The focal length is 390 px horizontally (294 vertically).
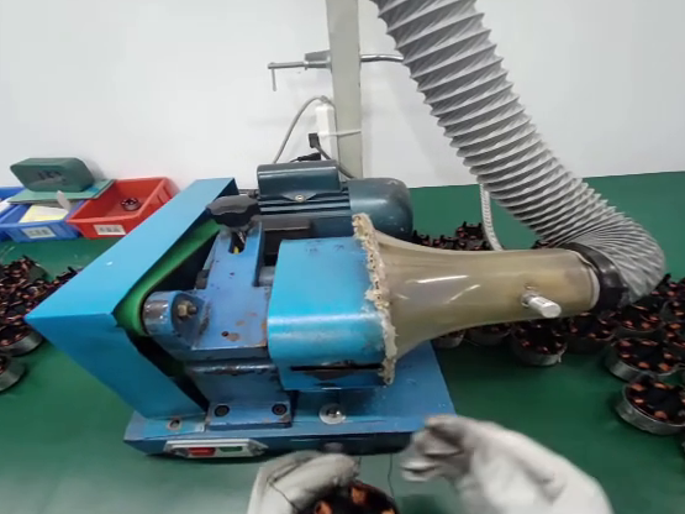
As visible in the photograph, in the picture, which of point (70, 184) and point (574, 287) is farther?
point (70, 184)

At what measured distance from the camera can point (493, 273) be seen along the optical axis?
299 millimetres

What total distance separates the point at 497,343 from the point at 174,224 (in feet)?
1.205

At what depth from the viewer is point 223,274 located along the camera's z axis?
31.1cm

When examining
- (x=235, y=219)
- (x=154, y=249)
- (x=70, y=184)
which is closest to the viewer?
(x=154, y=249)

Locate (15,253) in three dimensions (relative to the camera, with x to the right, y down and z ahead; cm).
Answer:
(-53.8, -0.7, 59.7)

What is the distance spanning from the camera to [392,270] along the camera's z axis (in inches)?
10.88

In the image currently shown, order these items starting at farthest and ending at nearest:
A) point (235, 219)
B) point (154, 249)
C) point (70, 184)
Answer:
point (70, 184)
point (235, 219)
point (154, 249)

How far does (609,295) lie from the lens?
12.22 inches

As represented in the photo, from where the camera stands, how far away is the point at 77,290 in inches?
9.04

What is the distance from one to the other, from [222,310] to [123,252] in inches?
3.77

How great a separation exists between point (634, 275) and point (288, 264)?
0.258 m

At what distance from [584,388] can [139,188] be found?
33.14 inches

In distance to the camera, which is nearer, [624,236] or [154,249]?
[154,249]

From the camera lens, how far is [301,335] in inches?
9.63

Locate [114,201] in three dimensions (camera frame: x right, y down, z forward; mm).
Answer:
(-476, -153, 773)

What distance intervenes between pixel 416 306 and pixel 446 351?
20.2cm

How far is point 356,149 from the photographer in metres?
0.655

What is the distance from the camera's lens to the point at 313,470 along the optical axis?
178 mm

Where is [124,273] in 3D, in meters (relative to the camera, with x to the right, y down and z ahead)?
(-0.143, 0.015, 0.245)

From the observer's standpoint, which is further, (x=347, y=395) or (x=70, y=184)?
(x=70, y=184)

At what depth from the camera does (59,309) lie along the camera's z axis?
0.697 feet

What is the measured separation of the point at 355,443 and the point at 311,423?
4.4 centimetres
